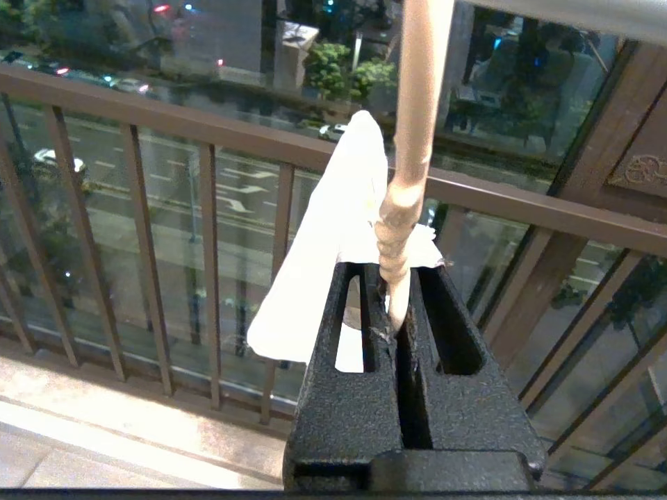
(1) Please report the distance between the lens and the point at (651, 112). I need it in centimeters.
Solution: 52.3 cm
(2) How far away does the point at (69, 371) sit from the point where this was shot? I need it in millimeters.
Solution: 1241 mm
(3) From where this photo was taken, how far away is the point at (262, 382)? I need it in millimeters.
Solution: 1092 mm
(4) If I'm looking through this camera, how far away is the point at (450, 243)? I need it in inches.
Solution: 27.6 in
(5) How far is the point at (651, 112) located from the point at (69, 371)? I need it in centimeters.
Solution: 140.9 cm
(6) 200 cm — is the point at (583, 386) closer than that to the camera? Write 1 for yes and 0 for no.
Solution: 1
